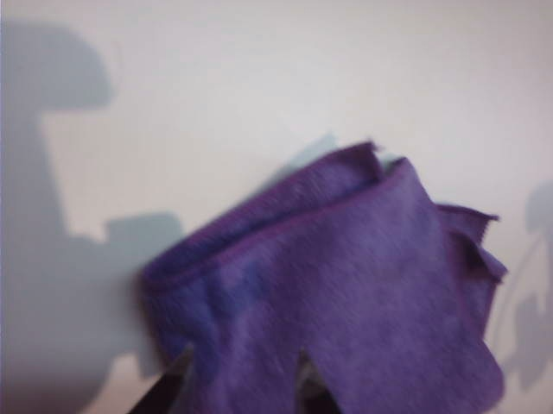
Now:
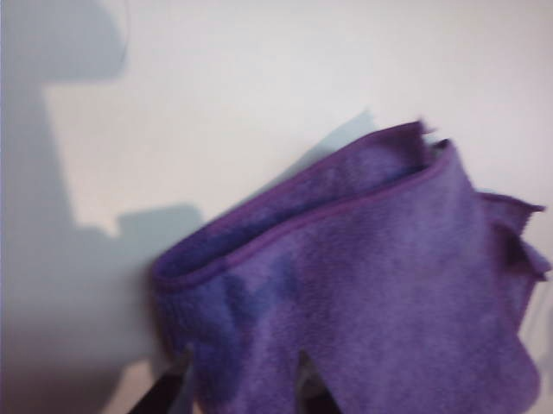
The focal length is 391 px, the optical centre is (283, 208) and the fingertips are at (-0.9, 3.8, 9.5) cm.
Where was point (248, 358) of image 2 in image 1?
[228, 354]
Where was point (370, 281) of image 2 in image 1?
[334, 283]
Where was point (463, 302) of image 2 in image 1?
[426, 304]
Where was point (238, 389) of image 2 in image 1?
[219, 382]
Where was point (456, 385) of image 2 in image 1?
[424, 382]
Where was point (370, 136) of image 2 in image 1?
[330, 155]
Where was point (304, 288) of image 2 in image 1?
[276, 290]
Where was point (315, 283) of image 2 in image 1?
[286, 285]
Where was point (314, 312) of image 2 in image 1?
[286, 312]
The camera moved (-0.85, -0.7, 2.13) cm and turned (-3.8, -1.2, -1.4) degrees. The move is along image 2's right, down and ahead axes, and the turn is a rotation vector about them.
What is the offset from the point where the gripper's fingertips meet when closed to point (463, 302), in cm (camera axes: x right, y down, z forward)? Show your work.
Same point in image 1: (426, 304)
Lens distortion: small
Corrected for the turn = (426, 304) rotated by (3.8, 1.2, 1.4) degrees = (431, 281)
Parallax in x = 431 - 463 = -32 px
Pixels from centre = 431 - 283 = 148 px
Depth = (focal length * move right - pixels from centre * move ahead) / parallax = (391 * (-0.85) - 148 * 2.13) / (-32) = (-332.35 - 315.24) / (-32) = -647.59 / (-32) = 20.2 cm
Right of the camera = (x - centre x) * depth / focal length = (463 - 283) * 20.2 / 391 = 9.3 cm
Down from the camera = (y - centre y) * depth / focal length = (302 - 208) * 20.2 / 391 = 4.9 cm
From the fingertips = (right, down, depth) - fingertips = (9.3, 4.9, 20.2) - (-0.9, 3.8, 9.5) = (10.2, 1.1, 10.7) cm
Is that point where the fingertips would close? no
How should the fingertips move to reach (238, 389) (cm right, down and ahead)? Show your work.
Same point in image 1: (219, 382)
Lens distortion: small
Corrected for the turn = (219, 382) rotated by (3.8, 1.2, 1.4) degrees = (225, 350)
Parallax in y = 350 - 389 = -39 px
Pixels from centre = 350 - 208 = 142 px
Depth = (focal length * move down - pixels from centre * move ahead) / parallax = (391 * (-0.7) - 142 * 2.13) / (-39) = (-273.7 - 302.46) / (-39) = -576.16 / (-39) = 14.8 cm
Right of the camera = (x - centre x) * depth / focal length = (238 - 283) * 14.8 / 391 = -1.7 cm
Down from the camera = (y - centre y) * depth / focal length = (389 - 208) * 14.8 / 391 = 6.9 cm
From the fingertips = (right, down, depth) - fingertips = (-1.7, 6.9, 14.8) - (-0.9, 3.8, 9.5) = (-0.8, 3.1, 5.3) cm
Is that point where the fingertips would close? no
